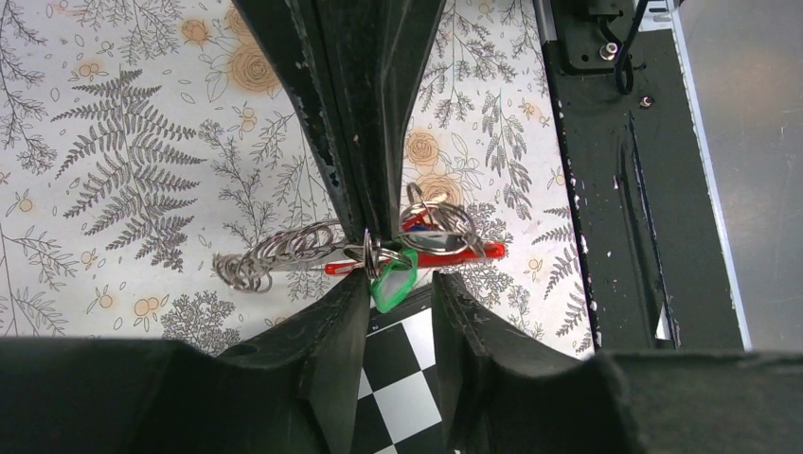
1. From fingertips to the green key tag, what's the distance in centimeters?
1
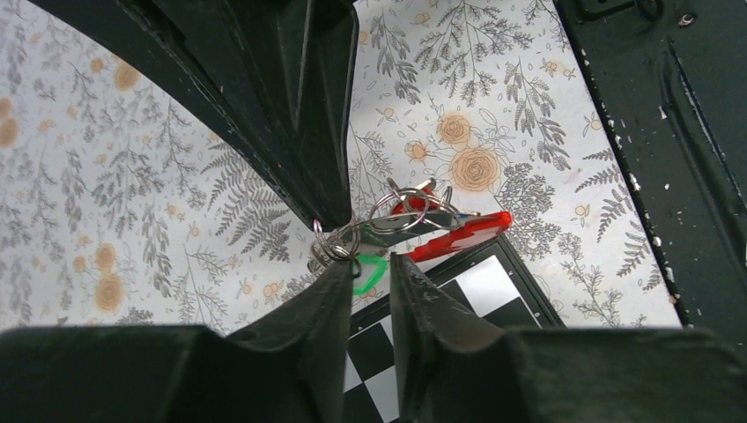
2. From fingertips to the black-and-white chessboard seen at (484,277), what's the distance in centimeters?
17
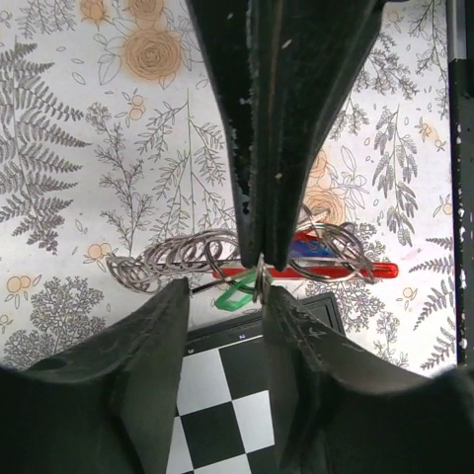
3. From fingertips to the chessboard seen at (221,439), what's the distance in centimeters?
17
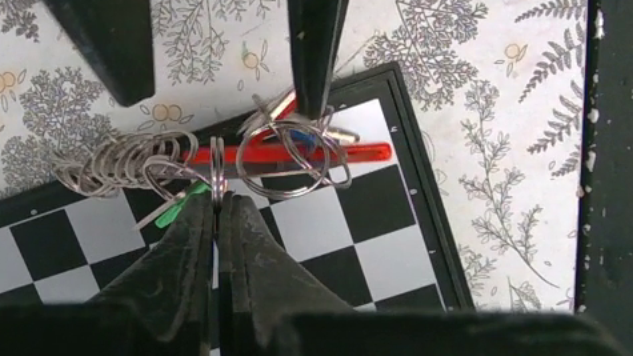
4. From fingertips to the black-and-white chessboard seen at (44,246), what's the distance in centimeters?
21
